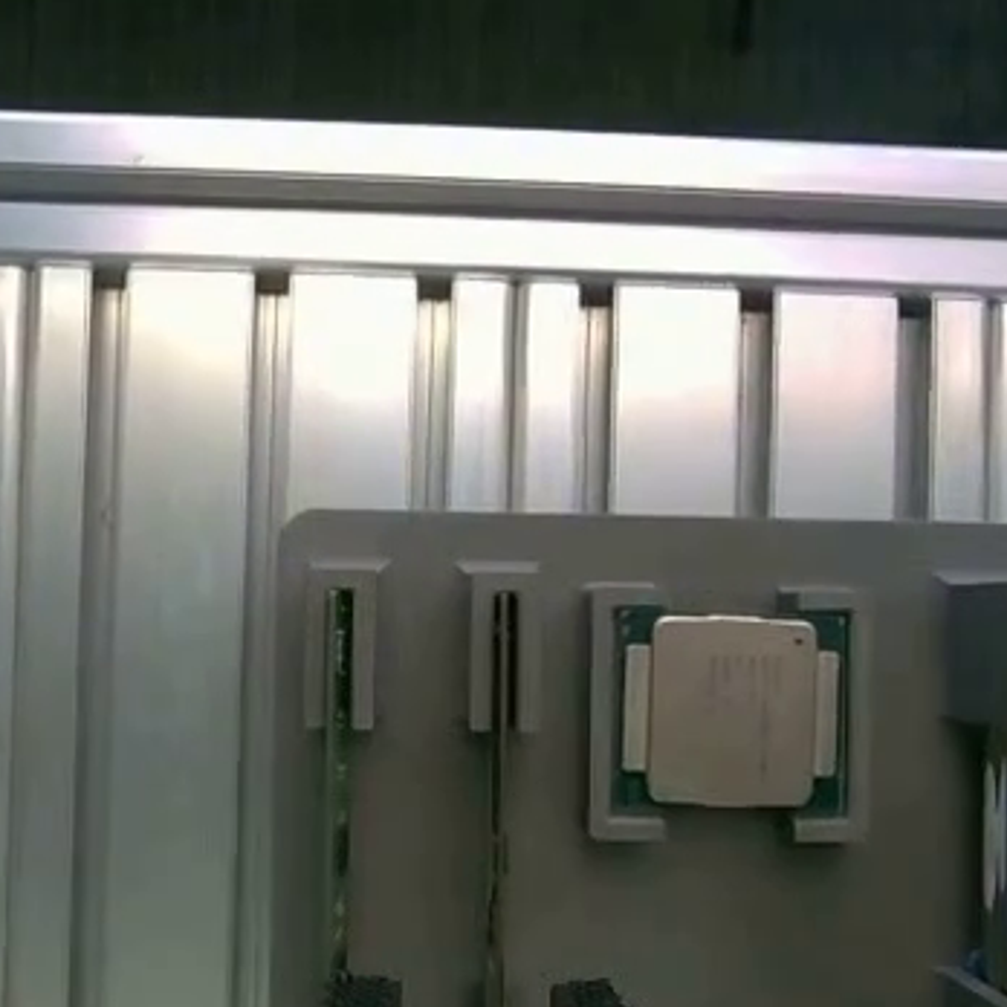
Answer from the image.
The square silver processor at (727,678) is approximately 1.5 inches in width.
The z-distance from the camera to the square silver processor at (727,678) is 10.2 inches.
